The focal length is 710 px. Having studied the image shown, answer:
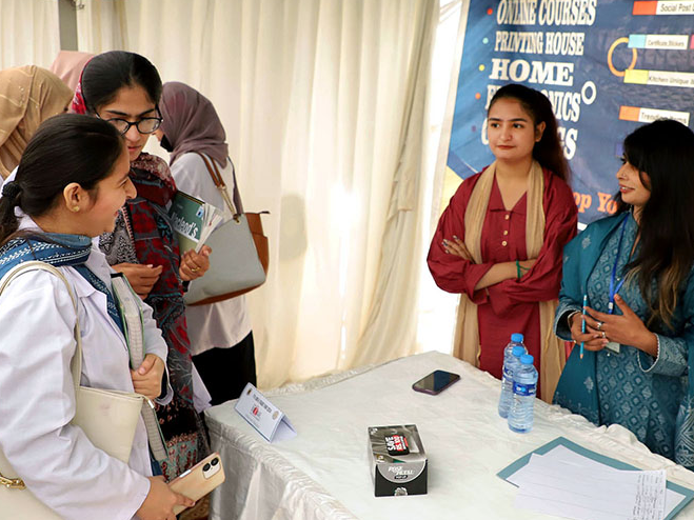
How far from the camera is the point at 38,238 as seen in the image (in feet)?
4.01

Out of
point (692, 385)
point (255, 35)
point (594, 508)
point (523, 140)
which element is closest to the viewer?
point (594, 508)

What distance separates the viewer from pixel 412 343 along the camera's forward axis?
4124mm

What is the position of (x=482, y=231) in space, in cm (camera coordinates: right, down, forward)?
(47, -10, 247)

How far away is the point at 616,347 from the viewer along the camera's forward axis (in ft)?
6.56

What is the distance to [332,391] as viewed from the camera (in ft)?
6.40

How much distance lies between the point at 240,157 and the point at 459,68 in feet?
3.99

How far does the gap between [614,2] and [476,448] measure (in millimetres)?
2078

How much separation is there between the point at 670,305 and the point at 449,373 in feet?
2.05

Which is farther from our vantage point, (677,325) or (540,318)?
(540,318)

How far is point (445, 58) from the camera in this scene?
3764 millimetres

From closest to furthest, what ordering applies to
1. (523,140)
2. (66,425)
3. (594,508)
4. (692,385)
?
1. (66,425)
2. (594,508)
3. (692,385)
4. (523,140)

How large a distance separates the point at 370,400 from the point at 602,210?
1.64 m

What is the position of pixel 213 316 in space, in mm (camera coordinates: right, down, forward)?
(-473, 199, 2491)

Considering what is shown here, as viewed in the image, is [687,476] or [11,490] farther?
[687,476]

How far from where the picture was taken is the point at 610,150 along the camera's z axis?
9.81ft

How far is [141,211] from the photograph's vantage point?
1.71 meters

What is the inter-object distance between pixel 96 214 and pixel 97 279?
4.9 inches

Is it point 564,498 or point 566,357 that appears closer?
point 564,498

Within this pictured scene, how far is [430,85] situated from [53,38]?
6.22 feet

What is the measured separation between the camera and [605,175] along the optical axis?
3.03 metres

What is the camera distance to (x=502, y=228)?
2441 millimetres

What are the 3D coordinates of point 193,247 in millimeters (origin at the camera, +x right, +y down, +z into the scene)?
(-407, -32, 1866)
